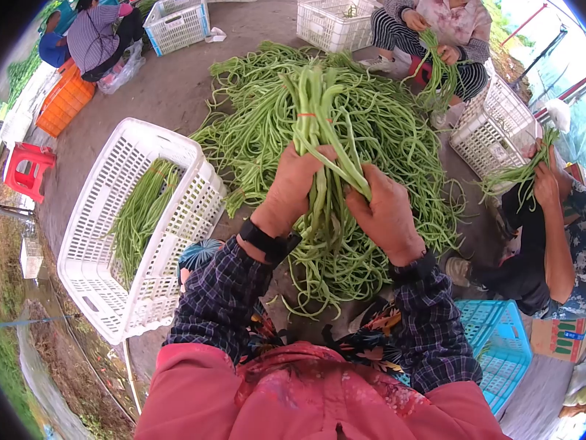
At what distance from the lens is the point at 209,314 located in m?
0.255

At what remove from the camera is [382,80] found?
35.96 inches

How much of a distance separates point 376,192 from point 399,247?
0.078m

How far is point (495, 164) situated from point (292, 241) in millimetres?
1189

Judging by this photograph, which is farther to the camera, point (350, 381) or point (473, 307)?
point (473, 307)

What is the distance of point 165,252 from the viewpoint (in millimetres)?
560

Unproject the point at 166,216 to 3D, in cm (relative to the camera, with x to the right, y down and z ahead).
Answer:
(-31.3, -1.2, 49.4)

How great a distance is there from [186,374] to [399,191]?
31.1cm

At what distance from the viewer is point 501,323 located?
0.503m

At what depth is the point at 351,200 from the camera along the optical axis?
27.8 cm

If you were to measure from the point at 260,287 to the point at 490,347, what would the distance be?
1105 millimetres

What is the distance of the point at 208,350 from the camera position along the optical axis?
0.204 m

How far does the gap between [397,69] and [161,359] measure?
5.312ft

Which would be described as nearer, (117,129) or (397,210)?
(397,210)

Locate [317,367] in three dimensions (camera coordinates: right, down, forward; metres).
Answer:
(0.036, 0.229, 0.294)

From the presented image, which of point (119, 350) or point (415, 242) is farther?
point (119, 350)

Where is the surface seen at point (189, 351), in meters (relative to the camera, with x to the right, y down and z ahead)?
(-0.114, 0.138, 0.193)

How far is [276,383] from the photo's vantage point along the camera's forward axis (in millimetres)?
222

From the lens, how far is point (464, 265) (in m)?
0.718

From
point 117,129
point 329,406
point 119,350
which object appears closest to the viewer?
point 329,406

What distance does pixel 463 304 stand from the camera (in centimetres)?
64.8

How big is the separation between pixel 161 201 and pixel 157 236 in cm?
32.4

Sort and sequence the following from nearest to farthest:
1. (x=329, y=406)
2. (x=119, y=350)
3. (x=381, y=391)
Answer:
(x=329, y=406) < (x=381, y=391) < (x=119, y=350)
